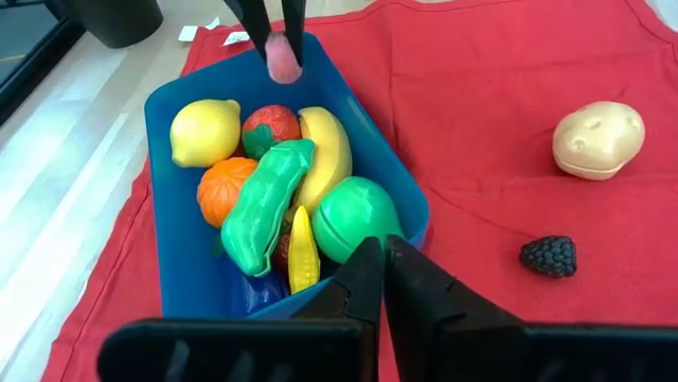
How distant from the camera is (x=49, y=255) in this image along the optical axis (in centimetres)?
26.2

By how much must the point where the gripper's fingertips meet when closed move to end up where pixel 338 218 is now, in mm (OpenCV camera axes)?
(-12, -7, 71)

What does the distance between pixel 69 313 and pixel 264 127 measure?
0.183m

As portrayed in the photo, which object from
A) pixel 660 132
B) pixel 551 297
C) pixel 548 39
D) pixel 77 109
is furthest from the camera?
pixel 77 109

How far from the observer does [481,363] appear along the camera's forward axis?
0.130 ft

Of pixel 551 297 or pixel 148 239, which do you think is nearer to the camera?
pixel 551 297

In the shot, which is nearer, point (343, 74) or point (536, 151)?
point (536, 151)

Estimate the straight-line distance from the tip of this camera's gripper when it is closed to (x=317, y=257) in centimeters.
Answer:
8.6

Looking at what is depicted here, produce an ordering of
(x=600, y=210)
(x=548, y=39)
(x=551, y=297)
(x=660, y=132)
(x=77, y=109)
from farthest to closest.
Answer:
(x=77, y=109) → (x=548, y=39) → (x=660, y=132) → (x=600, y=210) → (x=551, y=297)

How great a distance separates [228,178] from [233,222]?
4.9cm

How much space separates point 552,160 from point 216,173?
22.4 centimetres

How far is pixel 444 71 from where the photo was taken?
11.63 inches

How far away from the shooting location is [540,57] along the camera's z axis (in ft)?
0.936

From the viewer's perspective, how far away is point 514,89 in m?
0.271

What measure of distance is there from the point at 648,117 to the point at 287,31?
252mm

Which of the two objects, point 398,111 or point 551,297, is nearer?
point 551,297

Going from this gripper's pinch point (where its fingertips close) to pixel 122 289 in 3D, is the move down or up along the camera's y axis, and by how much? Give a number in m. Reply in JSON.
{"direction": "down", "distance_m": 0.046}

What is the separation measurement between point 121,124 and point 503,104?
352 millimetres

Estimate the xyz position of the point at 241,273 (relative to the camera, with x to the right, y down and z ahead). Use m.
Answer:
(-0.058, 0.045, 0.198)

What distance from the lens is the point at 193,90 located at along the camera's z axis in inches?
9.78

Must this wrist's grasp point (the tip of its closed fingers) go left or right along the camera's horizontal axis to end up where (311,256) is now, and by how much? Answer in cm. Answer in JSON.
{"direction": "left", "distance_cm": 2.7}

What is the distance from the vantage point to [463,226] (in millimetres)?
214

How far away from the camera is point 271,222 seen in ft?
0.604

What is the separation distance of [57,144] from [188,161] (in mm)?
216

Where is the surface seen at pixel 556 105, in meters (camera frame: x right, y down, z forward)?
(0.161, -0.067, 0.255)

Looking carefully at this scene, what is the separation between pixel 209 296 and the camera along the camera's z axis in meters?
0.185

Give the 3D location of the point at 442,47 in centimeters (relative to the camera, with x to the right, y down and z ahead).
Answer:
(9.2, -13.5, 31.4)
